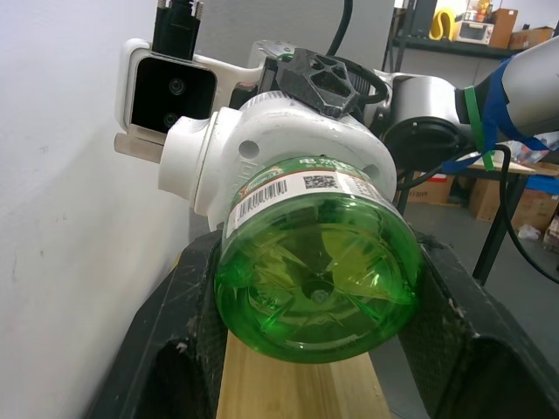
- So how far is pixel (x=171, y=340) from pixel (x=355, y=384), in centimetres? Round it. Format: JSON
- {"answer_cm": 34}
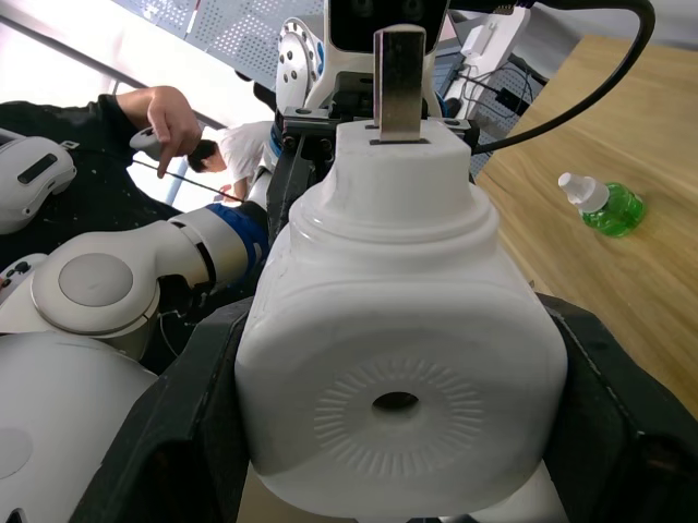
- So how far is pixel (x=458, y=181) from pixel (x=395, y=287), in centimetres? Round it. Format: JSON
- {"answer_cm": 2}
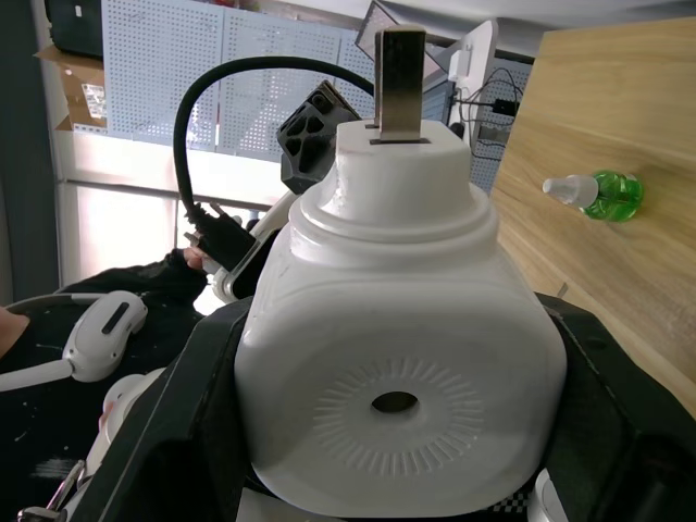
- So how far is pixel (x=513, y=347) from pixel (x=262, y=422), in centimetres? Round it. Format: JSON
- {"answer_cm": 4}
